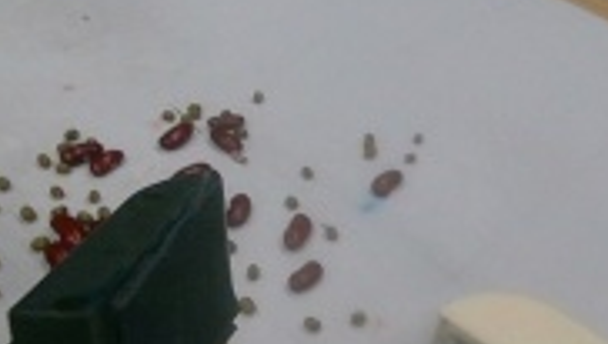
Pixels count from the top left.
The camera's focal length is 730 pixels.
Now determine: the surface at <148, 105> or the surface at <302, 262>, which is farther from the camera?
the surface at <148, 105>
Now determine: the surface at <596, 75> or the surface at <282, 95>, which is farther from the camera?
the surface at <596, 75>
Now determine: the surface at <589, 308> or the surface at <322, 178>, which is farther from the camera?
the surface at <322, 178>
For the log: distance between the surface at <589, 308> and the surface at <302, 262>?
about 0.11m
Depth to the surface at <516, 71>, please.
about 0.39m
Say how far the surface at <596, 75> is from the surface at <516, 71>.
about 0.05m
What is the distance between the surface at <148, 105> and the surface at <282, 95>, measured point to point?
about 0.06m
